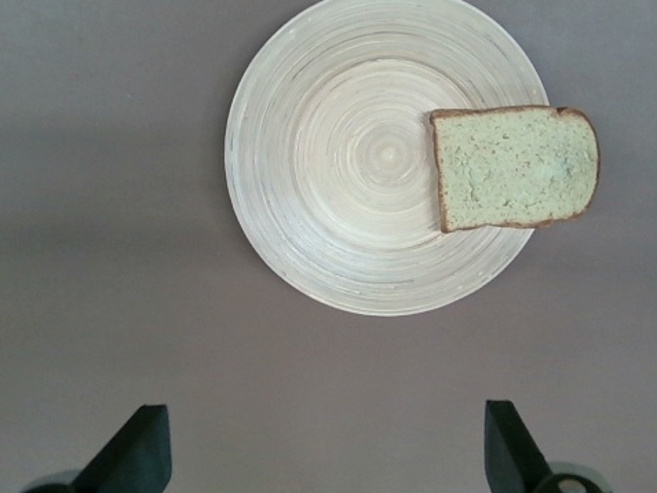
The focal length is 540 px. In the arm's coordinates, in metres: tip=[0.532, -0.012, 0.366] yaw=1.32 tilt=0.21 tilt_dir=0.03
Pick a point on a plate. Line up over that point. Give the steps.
Plate: at (329, 167)
Going straight down, the gripper lands at: (329, 168)
Offset right in the picture ~ 0.001 m
Offset up in the picture ~ 0.001 m
Picture right, in the arm's axes = (cos(yaw), sin(yaw)) = (cos(1.32), sin(1.32)) = (0.248, 0.969)
Picture up, in the arm's axes = (-sin(yaw), cos(yaw)) = (-0.969, 0.248)
Move = offset right * picture right + offset up * picture up = 0.001 * (0.248, 0.969) + 0.001 * (-0.969, 0.248) = (-0.001, 0.001) m
Goal = tip + move = (0.532, -0.012) + (-0.001, 0.001) = (0.531, -0.011) m
Length of the move = sqrt((-0.001)**2 + 0.001**2) = 0.001 m
Lined up before moving (within 0.02 m)? 0.001 < 0.02, so yes
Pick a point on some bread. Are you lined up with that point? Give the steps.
Bread: at (517, 167)
Going straight down, the gripper lands at: (329, 168)
Offset right in the picture ~ 0.169 m
Offset up in the picture ~ 0.006 m
Picture right, in the arm's axes = (cos(yaw), sin(yaw)) = (cos(1.32), sin(1.32)) = (0.248, 0.969)
Picture up, in the arm's axes = (-sin(yaw), cos(yaw)) = (-0.969, 0.248)
Move = offset right * picture right + offset up * picture up = 0.169 * (0.248, 0.969) + 0.006 * (-0.969, 0.248) = (0.036, 0.165) m
Goal = tip + move = (0.532, -0.012) + (0.036, 0.165) = (0.568, 0.153) m
Length of the move = sqrt(0.036**2 + 0.165**2) = 0.169 m
Lined up (within 0.02 m)? 0.169 >= 0.02, so no
